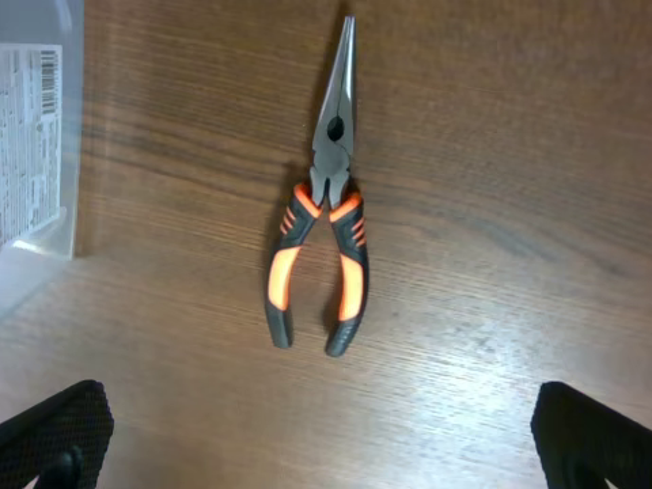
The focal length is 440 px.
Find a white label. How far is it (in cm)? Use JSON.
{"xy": [4, 74], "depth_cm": 16.1}
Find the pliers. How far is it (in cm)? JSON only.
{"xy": [330, 185], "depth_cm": 20.8}
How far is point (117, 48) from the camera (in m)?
0.210
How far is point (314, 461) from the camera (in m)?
0.294
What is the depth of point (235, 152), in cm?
22.1
